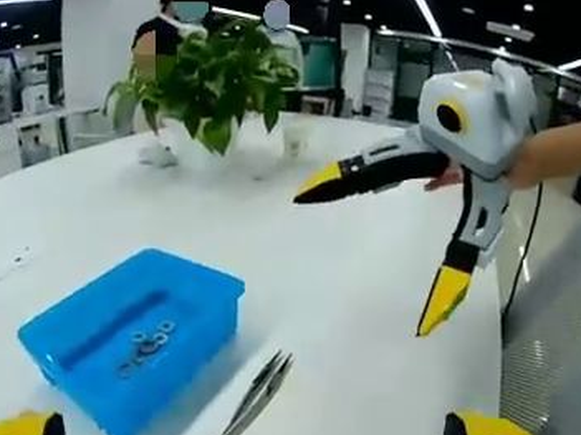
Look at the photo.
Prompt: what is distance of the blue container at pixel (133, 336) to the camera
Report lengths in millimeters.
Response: Close to 280 millimeters.

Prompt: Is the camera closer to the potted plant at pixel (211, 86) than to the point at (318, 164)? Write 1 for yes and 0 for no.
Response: 1

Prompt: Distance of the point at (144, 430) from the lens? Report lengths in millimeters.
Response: Close to 199 millimeters.

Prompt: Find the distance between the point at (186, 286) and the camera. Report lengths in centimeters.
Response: 32.7 centimeters or so.

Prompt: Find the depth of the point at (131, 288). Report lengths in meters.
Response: The point at (131, 288) sits about 0.318 meters away.

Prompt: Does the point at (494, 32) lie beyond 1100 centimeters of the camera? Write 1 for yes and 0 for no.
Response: 0

